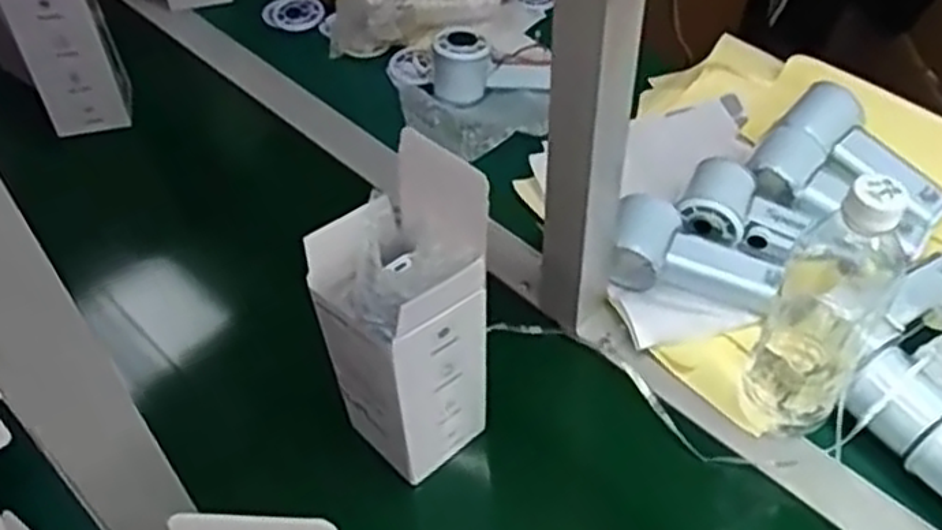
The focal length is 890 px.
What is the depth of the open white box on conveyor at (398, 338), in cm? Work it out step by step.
Opposite edges: (414, 130), (409, 483)
Actual span: about 22.5 cm
Span in the image = sqrt((414 - 409)^2 + (483 - 130)^2) = 353 px
Depth = focal length * actual span / span in the image = 890 * 22.5 / 353 = 56.7 cm
